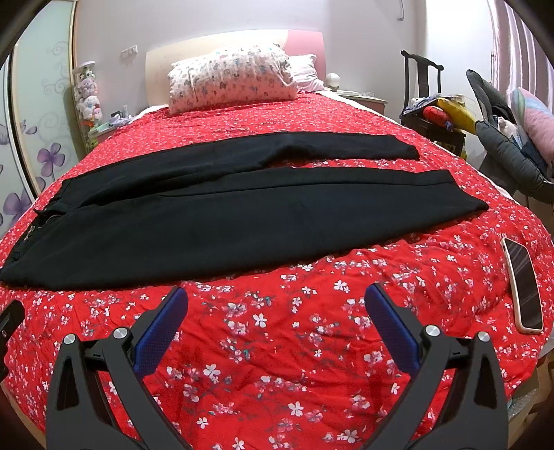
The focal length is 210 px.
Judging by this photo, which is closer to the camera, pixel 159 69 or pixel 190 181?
pixel 190 181

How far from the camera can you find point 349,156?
1.259 feet

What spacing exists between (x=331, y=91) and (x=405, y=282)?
160.9 cm

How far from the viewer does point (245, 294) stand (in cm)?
15.2

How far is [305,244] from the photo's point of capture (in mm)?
192

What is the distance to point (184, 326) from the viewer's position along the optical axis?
0.412 feet

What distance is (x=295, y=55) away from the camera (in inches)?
52.16

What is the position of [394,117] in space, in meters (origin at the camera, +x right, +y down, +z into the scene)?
(1.207, -1.094, 1.747)

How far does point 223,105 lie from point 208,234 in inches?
38.30

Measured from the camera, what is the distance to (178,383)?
3.85 inches

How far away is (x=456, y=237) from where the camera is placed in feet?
0.624

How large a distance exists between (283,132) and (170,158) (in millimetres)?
285

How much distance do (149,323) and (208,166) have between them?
308 millimetres

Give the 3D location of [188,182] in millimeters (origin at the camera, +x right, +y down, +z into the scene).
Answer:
(-139, -65, 313)

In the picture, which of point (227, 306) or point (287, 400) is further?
point (227, 306)

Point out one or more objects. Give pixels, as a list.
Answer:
- grey jacket (509,152)
- phone (524,288)

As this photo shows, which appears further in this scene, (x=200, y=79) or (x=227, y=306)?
(x=200, y=79)

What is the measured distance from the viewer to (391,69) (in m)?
1.472
